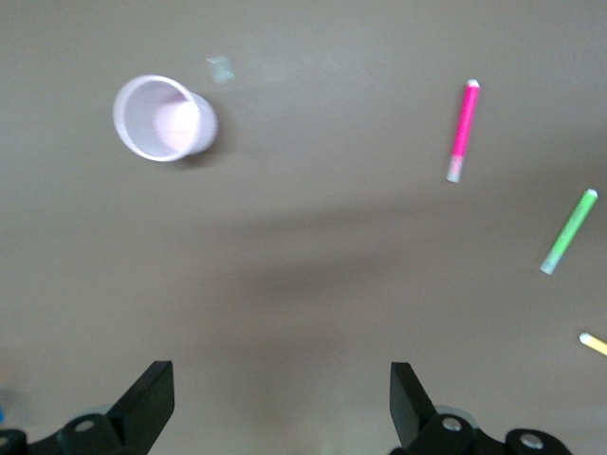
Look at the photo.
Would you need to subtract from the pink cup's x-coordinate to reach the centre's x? No
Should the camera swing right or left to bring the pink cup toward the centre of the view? Left
